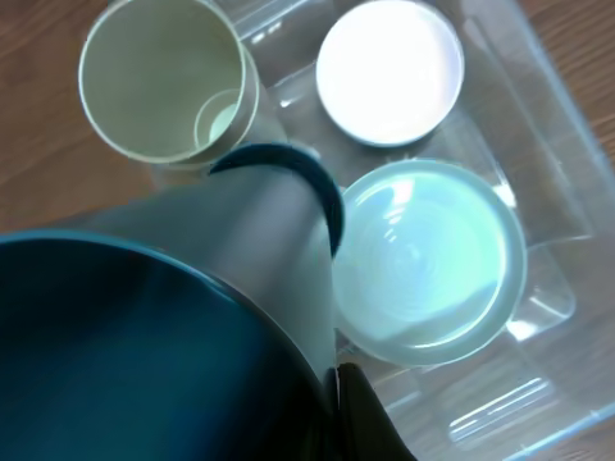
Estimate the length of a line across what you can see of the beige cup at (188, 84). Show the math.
Physical span ≈ 9.4 cm
Endpoints: (78, 84), (258, 84)
Span in pixels = 258 − 78 = 180 px
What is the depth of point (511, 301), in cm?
37.4
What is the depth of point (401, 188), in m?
0.390
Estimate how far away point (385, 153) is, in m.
0.414
